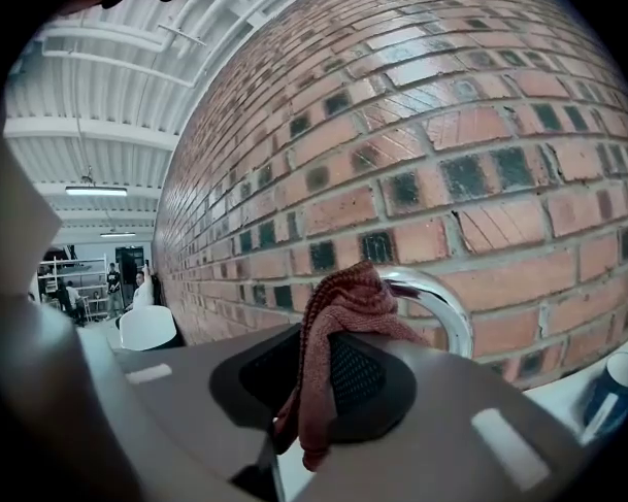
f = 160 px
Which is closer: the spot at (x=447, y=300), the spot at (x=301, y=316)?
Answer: spot at (x=447, y=300)
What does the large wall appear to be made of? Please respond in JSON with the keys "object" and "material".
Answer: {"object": "wall", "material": "brick with mortar joints"}
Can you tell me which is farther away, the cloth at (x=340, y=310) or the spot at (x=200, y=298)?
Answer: spot at (x=200, y=298)
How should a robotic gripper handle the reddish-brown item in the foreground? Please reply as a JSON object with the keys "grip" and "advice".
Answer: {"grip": "pinch a fold of the fabric", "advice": "Close the jaws firmly on the fabric and lift slowly, ensuring that it does not snag on the curved metal piece beside it."}
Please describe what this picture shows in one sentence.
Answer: A wide-angle view shows a reddish-brown cloth in front of a grey and black device, beside a curved shiny metal piece and a large brick wall, with a room under a white ribbed ceiling and several people in the background.
